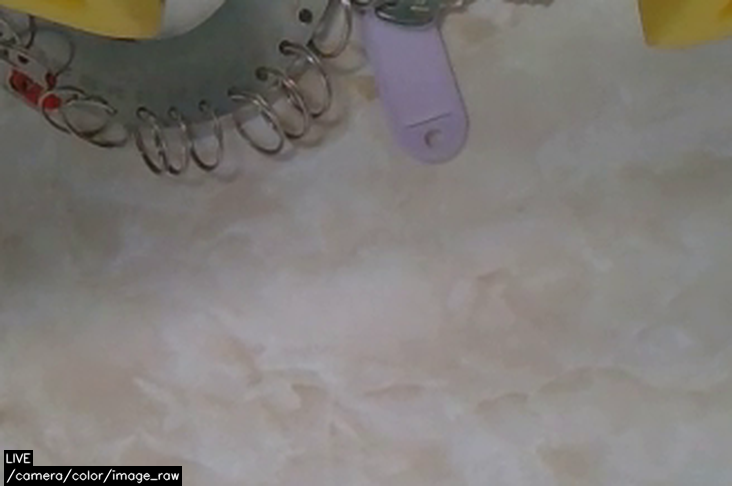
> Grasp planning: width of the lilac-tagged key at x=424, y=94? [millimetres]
23 millimeters
